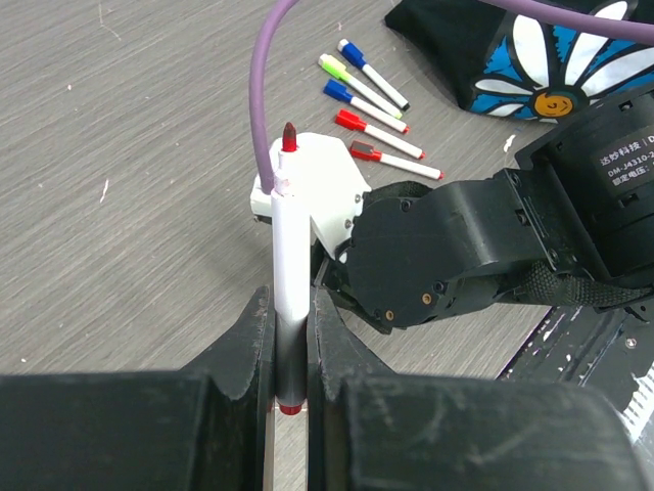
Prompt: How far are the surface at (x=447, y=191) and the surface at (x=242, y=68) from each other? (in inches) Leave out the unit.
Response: 15.0

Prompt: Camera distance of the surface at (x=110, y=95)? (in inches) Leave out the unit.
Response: 16.9

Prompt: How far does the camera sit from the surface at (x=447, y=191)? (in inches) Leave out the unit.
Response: 6.8

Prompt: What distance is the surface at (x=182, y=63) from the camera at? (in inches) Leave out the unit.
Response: 18.3

